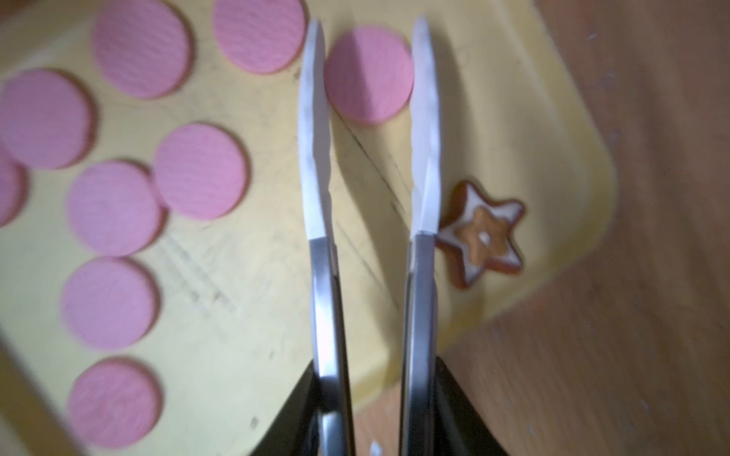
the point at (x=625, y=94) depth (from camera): 5.3 in.
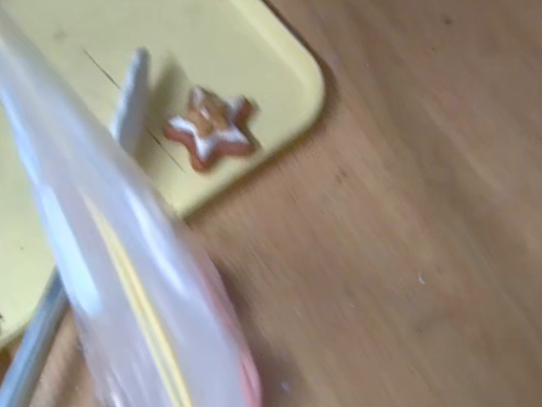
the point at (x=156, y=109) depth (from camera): 12.7 in.
